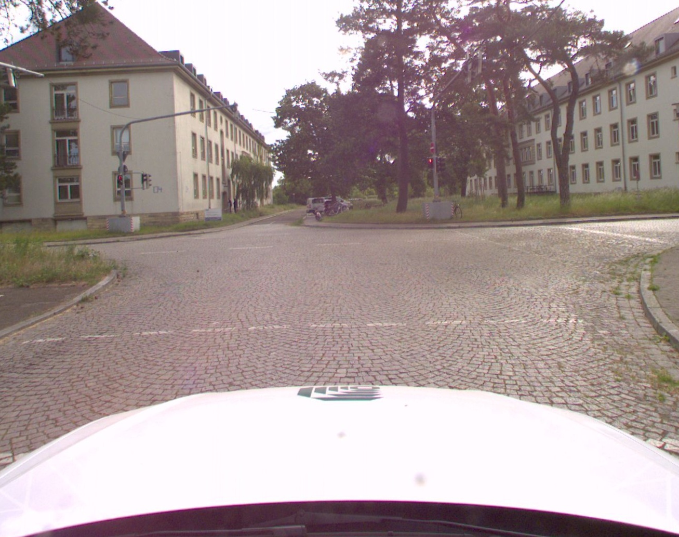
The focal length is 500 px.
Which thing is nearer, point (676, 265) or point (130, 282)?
point (676, 265)

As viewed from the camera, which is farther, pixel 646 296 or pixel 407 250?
pixel 407 250

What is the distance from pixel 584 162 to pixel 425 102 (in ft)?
104

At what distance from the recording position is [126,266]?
514 inches

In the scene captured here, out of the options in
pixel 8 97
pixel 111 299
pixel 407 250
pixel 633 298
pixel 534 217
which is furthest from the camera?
pixel 8 97

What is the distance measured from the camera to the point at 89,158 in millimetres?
36833

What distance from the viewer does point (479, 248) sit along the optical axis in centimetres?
1415

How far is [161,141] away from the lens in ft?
121

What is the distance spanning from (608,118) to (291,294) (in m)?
52.4

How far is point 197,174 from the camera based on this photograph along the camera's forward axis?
141 ft

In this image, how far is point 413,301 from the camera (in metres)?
7.45

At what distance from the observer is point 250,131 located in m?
70.8

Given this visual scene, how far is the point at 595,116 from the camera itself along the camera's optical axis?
52.1 metres

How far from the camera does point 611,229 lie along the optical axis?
18.4 meters

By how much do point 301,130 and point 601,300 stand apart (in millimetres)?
40281

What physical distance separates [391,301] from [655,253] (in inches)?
273

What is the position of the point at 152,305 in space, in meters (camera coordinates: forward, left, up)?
(8.01, 2.93, -0.55)

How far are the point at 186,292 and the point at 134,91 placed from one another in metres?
33.2

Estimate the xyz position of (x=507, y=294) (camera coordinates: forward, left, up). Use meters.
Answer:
(7.70, -2.49, -0.36)

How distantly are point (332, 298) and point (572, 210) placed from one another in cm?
2186

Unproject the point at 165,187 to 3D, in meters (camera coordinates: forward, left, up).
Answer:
(37.33, 13.21, 6.07)

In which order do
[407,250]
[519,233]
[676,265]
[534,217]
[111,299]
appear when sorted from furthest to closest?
1. [534,217]
2. [519,233]
3. [407,250]
4. [676,265]
5. [111,299]

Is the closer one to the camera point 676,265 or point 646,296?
point 646,296
